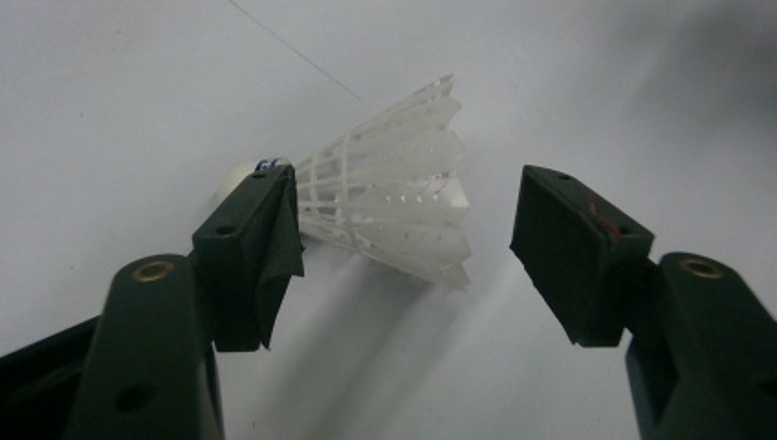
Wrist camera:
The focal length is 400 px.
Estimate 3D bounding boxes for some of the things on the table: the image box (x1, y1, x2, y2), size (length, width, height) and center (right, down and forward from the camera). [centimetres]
- white plastic shuttlecock: [295, 75, 471, 288], [5.3, 4.3, 5.7], [-0.5, -0.5, 11.9] cm

